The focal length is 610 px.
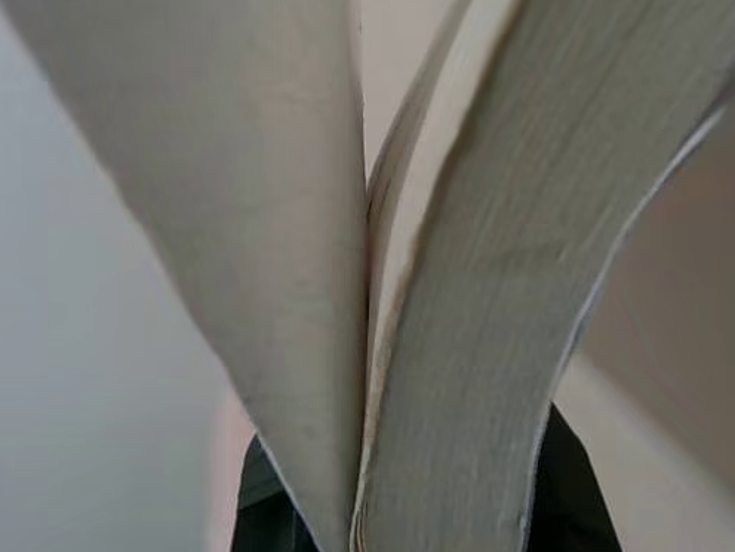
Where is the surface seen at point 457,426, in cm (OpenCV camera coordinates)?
(0.9, 1.4, 5.8)

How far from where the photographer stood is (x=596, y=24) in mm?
55

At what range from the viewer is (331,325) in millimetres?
63

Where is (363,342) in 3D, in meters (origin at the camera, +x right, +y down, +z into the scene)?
(0.000, 0.007, 0.066)

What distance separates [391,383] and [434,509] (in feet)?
0.045

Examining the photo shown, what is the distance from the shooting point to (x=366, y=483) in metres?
0.061

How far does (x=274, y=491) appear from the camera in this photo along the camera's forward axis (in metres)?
0.069

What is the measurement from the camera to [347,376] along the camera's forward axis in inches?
2.57

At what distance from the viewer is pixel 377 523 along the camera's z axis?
0.205ft

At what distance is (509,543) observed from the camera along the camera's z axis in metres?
0.062

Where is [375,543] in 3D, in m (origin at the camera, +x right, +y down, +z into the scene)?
(0.001, 0.028, 0.063)

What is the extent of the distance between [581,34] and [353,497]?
0.051 m

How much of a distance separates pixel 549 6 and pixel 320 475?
5.2 cm

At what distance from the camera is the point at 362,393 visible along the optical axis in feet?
0.214

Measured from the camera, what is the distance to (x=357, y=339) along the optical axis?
0.216 ft
